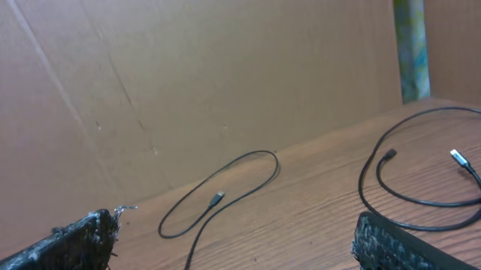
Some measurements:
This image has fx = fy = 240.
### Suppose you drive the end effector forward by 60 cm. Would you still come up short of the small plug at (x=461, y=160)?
no

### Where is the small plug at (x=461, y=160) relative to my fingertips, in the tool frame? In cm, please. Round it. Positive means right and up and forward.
(33, -11, 24)

